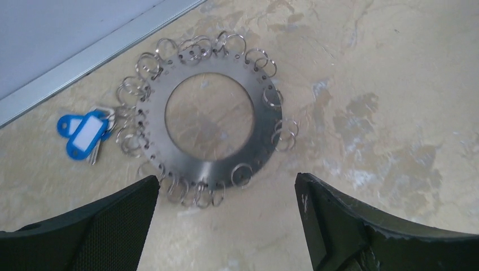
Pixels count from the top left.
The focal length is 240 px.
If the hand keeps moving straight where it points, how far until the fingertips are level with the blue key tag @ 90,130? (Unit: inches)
Around 2.7 inches
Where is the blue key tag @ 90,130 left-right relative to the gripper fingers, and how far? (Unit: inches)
Left 5.0 inches
